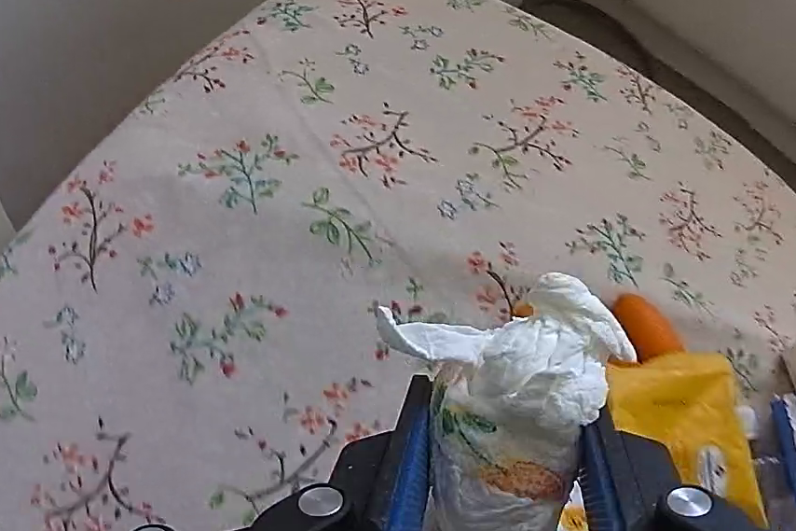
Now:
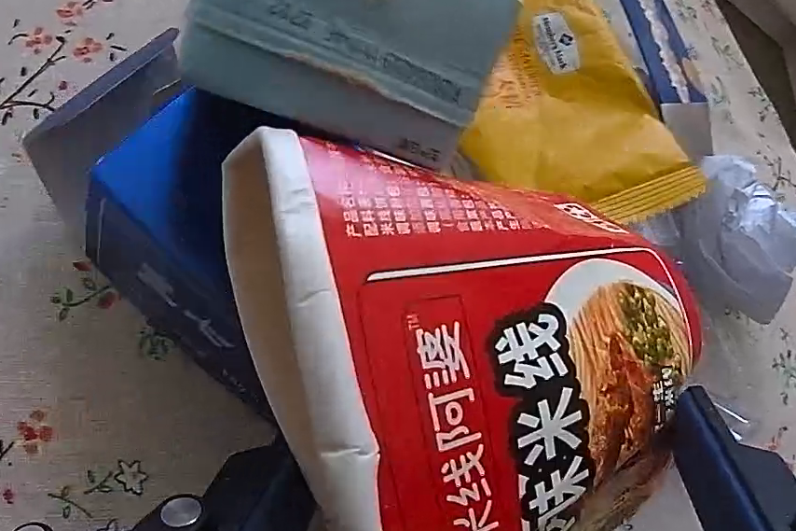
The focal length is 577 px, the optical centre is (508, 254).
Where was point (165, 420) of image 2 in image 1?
out of view
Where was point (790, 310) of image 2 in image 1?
out of view
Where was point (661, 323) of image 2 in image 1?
out of view
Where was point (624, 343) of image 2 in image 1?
out of view
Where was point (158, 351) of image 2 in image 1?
out of view
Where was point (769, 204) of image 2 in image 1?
out of view
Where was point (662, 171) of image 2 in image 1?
out of view
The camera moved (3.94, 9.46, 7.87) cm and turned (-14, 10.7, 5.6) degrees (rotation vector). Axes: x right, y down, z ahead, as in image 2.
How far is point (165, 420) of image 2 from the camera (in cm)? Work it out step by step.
Same point in image 1: out of view, so can't triangulate
Depth ≈ 12.8 cm
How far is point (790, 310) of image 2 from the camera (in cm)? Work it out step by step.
Same point in image 1: out of view, so can't triangulate
Depth ≈ 30.4 cm
